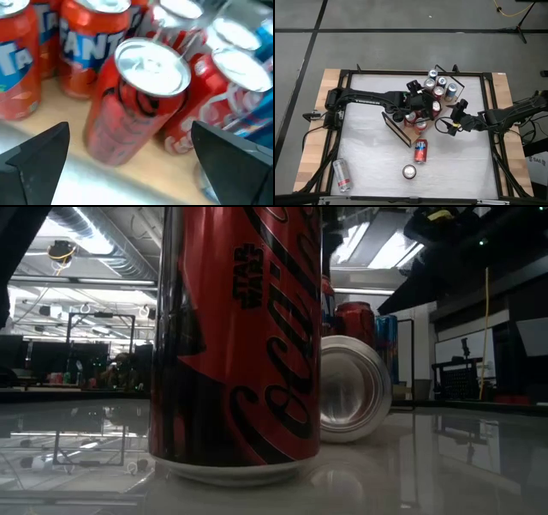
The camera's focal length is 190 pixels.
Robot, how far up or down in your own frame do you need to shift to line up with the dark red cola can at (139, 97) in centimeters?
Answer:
up by 1.6
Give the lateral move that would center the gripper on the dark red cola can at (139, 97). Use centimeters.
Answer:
right by 0.8
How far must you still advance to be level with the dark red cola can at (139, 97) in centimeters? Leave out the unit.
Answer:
2.0
